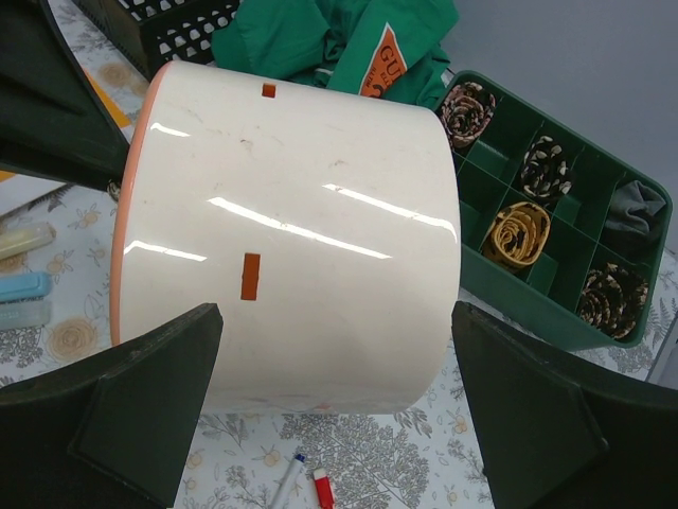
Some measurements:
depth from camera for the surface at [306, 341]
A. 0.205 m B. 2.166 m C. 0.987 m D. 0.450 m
A. 0.205 m
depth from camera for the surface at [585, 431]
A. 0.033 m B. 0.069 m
B. 0.069 m
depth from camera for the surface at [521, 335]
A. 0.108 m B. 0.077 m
A. 0.108 m
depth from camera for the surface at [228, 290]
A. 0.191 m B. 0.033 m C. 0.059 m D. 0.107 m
A. 0.191 m
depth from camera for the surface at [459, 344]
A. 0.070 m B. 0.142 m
B. 0.142 m
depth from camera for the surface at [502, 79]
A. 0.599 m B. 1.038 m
A. 0.599 m
